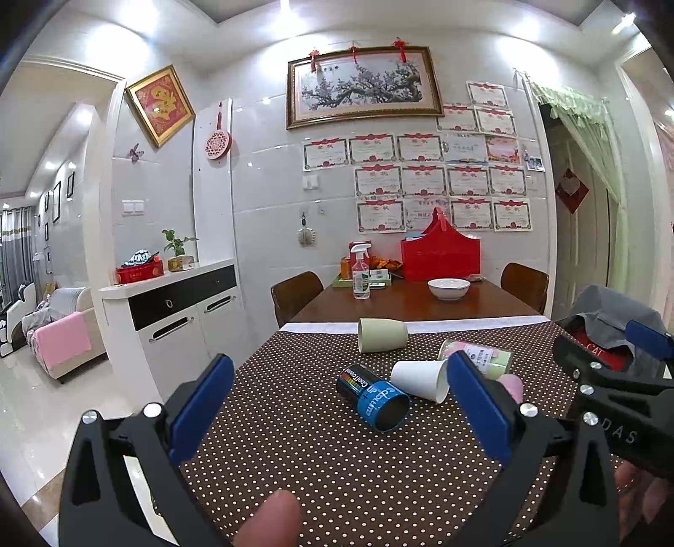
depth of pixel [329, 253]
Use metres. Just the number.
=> 1.562
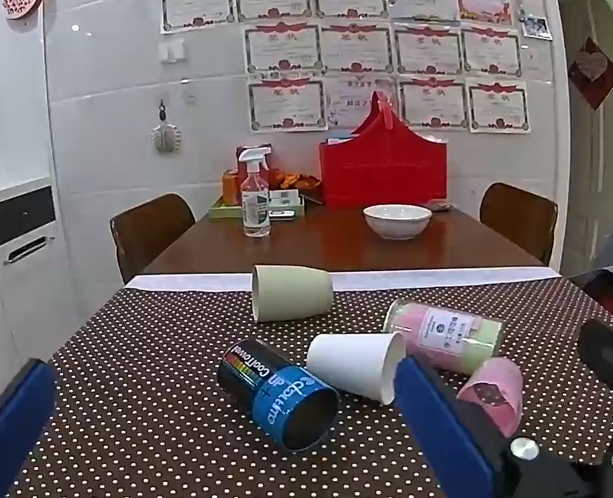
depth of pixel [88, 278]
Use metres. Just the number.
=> 1.612
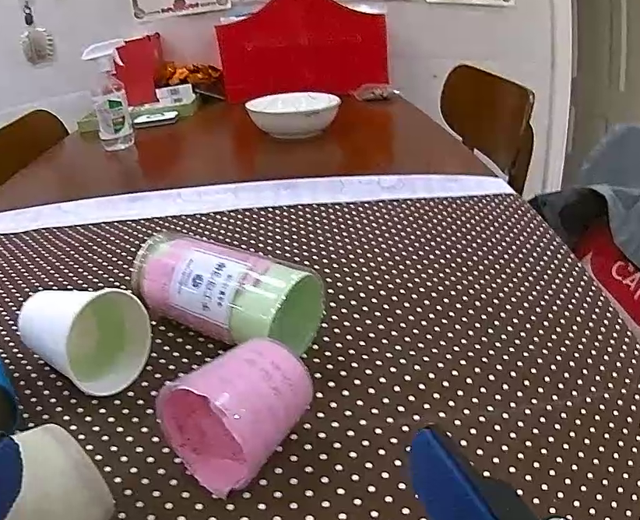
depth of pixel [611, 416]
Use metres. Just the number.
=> 0.275
